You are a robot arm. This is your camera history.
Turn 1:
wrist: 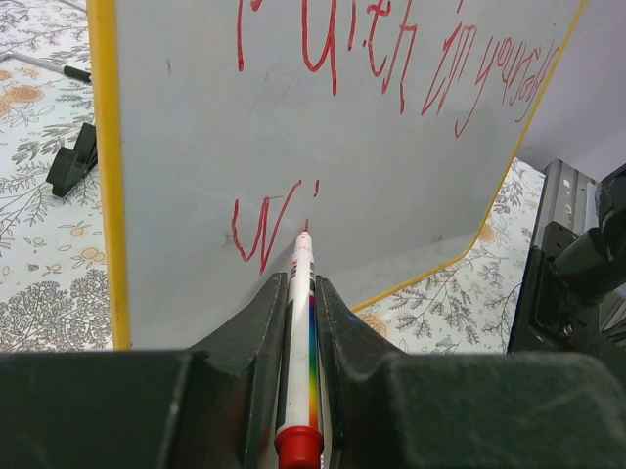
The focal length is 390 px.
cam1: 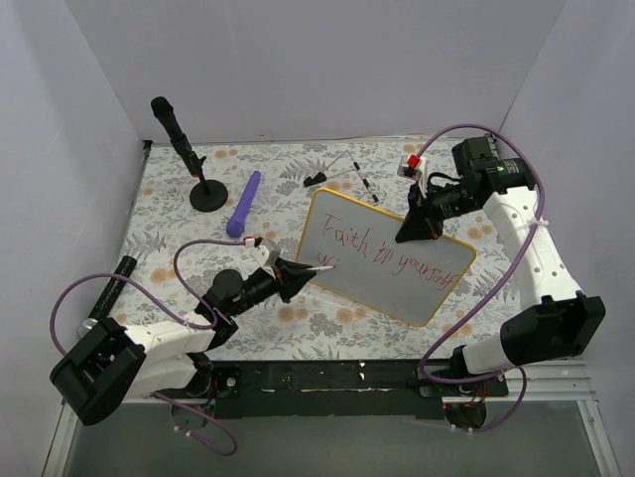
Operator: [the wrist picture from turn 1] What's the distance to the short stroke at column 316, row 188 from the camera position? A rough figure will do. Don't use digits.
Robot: one hundred eighty-four millimetres
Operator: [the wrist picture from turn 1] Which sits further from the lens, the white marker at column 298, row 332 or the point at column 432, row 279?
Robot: the point at column 432, row 279
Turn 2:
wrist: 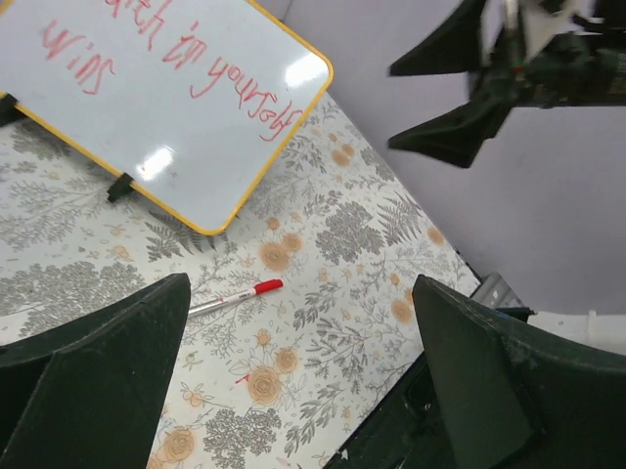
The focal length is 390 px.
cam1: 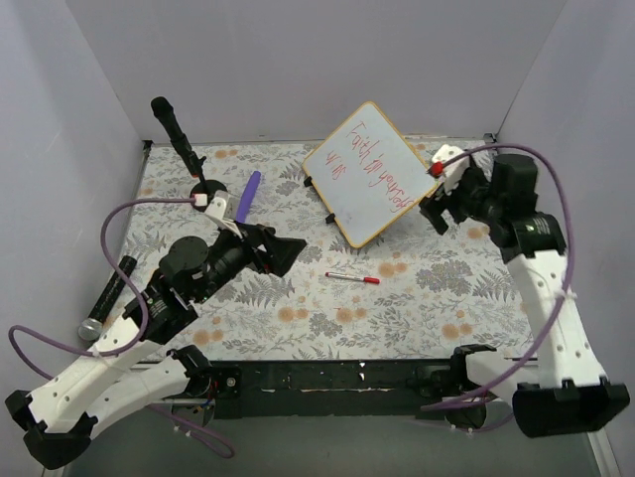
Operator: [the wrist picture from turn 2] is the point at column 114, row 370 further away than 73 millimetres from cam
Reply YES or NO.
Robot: YES
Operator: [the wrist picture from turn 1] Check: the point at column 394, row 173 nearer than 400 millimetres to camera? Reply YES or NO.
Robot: YES
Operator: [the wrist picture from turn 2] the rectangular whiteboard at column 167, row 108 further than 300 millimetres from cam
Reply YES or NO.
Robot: YES
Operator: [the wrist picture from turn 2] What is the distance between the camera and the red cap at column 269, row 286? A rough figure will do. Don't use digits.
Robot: four hundred ninety-one millimetres
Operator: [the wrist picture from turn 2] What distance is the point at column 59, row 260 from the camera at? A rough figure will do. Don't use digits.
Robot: three hundred ninety-two millimetres
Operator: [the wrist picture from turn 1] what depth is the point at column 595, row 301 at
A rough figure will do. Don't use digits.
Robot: four hundred thirteen millimetres
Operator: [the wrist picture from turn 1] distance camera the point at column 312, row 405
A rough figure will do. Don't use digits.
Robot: eighty-four millimetres
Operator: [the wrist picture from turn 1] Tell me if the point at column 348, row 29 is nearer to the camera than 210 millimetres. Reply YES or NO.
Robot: YES
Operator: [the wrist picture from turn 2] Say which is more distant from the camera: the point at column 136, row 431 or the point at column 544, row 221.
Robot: the point at column 544, row 221
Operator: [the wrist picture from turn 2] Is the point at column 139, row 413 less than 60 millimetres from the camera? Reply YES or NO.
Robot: NO
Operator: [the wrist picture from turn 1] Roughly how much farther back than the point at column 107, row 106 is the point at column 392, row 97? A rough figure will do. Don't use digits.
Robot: eighty-three millimetres
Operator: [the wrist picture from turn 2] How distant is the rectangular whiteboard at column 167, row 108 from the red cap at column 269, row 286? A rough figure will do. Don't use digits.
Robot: two hundred fifty millimetres
